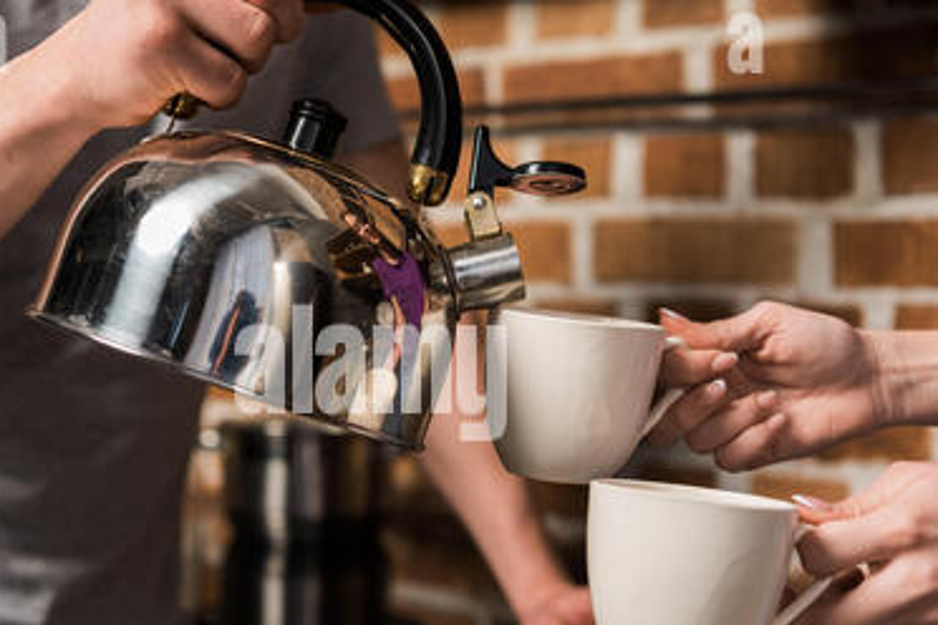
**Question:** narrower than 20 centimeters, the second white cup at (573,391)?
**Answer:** Yes.

